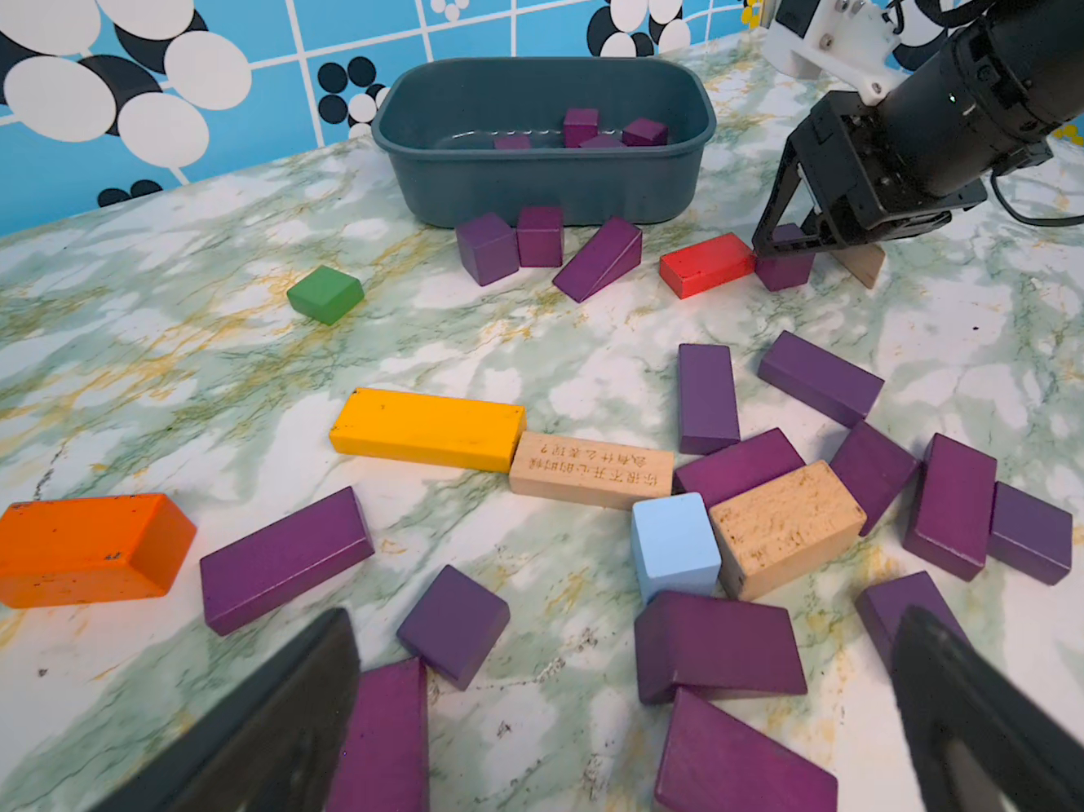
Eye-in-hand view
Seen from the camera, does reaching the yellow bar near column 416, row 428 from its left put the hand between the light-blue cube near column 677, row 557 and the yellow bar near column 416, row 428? No
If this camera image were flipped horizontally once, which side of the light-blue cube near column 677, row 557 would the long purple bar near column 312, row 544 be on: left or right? Right
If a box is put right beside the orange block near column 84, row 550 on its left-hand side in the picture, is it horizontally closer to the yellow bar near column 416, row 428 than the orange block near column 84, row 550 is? No
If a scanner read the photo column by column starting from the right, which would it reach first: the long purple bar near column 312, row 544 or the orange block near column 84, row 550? The long purple bar
